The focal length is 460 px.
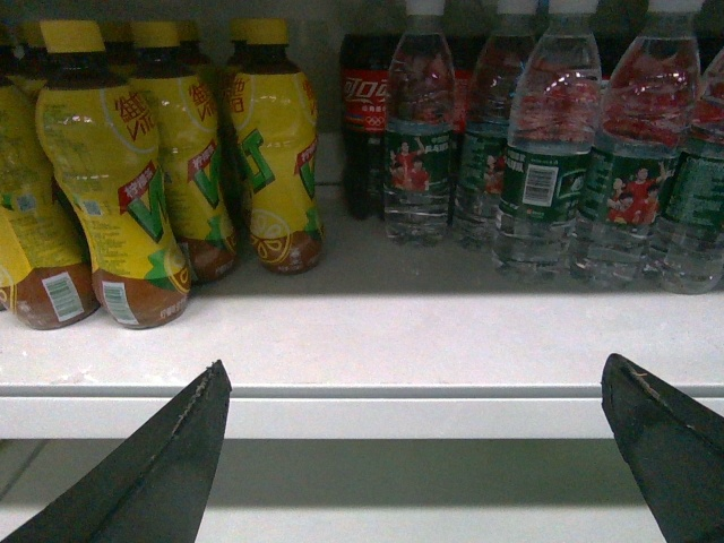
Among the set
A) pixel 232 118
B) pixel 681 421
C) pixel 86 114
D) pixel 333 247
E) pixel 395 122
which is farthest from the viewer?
pixel 333 247

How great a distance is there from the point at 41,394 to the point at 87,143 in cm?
16.5

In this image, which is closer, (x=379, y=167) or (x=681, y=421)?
(x=681, y=421)

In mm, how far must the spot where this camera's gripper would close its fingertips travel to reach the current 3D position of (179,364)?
257

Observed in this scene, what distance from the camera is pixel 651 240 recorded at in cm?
37.5

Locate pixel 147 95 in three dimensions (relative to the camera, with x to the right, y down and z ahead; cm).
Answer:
(-15.3, -12.7, 31.0)

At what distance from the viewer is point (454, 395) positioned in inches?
11.75

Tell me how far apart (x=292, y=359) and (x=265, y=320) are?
0.171 feet

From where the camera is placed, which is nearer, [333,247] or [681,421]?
[681,421]

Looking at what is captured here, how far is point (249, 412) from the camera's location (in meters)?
0.294

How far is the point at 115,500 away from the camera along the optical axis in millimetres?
64

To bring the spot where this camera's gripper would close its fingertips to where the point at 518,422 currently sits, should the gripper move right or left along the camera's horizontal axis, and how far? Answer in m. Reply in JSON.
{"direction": "right", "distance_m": 0.087}

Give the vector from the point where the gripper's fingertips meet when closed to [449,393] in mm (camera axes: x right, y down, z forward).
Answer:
(42, 50, 198)

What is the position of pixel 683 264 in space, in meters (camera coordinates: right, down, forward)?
(0.258, -0.014, 0.375)

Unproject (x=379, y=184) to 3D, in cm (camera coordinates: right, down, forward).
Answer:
(0.8, -10.4, 49.0)

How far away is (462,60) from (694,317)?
291 mm

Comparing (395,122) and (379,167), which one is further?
(379,167)

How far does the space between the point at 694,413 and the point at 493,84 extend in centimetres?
35.6

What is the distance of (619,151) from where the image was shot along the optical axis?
34.0 centimetres

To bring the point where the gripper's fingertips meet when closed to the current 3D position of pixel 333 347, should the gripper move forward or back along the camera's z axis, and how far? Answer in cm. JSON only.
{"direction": "forward", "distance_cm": 23.1}

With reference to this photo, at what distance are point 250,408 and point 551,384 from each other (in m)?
0.196

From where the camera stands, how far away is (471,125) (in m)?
0.409

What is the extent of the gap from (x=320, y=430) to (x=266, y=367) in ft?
0.186

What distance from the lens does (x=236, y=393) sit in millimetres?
301

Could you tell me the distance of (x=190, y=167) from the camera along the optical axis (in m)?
0.346

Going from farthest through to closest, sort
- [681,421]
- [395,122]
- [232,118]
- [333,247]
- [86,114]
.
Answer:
1. [333,247]
2. [395,122]
3. [232,118]
4. [86,114]
5. [681,421]

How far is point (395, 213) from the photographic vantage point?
1.493ft
